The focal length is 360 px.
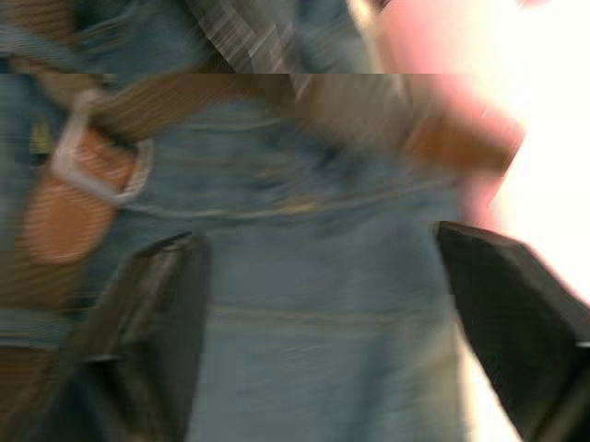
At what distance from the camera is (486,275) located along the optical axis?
7.6 cm

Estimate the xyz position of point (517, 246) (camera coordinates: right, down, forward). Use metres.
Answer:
(0.047, 0.006, 0.075)

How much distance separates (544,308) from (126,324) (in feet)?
0.229

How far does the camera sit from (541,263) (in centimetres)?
7.1

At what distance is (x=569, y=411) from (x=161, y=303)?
71 mm

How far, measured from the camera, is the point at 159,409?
0.200 ft

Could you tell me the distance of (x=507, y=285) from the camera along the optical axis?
0.228 feet

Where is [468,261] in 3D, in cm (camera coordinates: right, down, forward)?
(4.1, 1.0, 8.4)

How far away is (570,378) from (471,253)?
1.21 inches

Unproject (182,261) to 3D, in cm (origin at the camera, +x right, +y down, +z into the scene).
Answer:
(-2.2, 0.9, 7.1)

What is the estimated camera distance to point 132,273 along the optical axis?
69 millimetres

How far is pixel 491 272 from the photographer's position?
0.244ft

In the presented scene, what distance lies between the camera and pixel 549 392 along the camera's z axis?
0.201ft

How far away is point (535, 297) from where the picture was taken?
6.3 centimetres

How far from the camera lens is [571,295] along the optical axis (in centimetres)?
6.3
